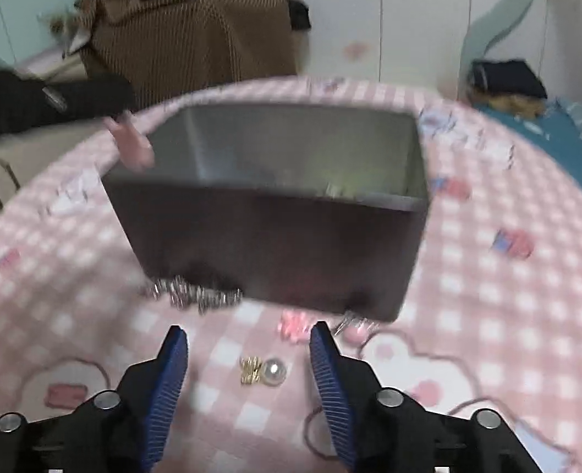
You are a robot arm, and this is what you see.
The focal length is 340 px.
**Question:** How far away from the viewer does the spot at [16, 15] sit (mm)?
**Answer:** 555 millimetres from the camera.

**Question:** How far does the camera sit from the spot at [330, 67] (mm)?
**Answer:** Close to 1441 millimetres.

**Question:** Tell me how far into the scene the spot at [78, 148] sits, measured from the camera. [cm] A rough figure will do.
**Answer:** Around 34 centimetres.

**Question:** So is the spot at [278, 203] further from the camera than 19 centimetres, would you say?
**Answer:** no

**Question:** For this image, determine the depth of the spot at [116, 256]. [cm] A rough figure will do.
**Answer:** I'd say 20 centimetres.

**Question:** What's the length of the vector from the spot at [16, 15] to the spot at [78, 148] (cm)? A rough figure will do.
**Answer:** Around 74 centimetres.

